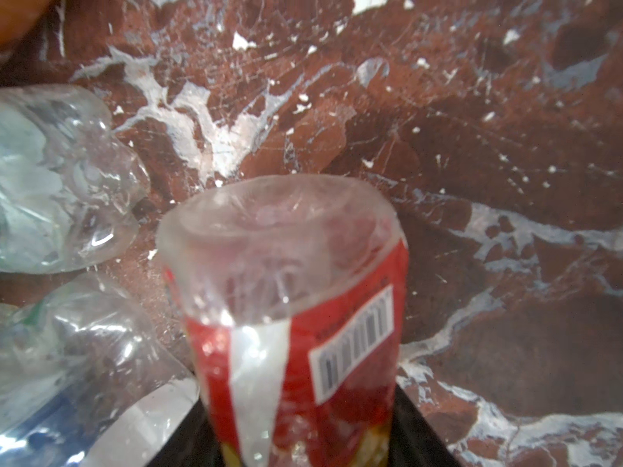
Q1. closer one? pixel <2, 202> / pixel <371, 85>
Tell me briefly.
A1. Pixel <2, 202>, it seems.

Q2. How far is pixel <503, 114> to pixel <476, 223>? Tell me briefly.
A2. 3.8cm or so.

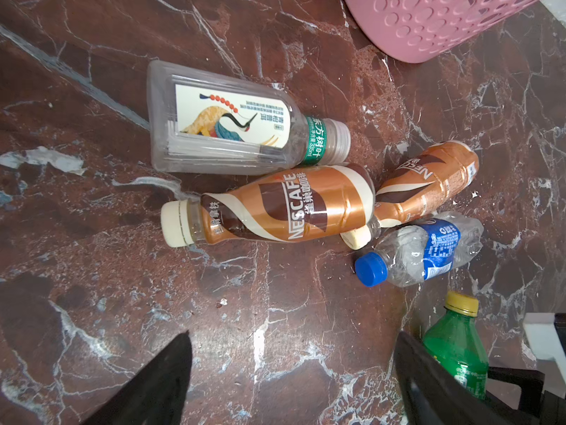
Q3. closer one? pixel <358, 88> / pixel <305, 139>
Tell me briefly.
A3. Pixel <305, 139>, it seems.

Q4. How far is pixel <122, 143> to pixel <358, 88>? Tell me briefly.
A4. 24.3cm or so.

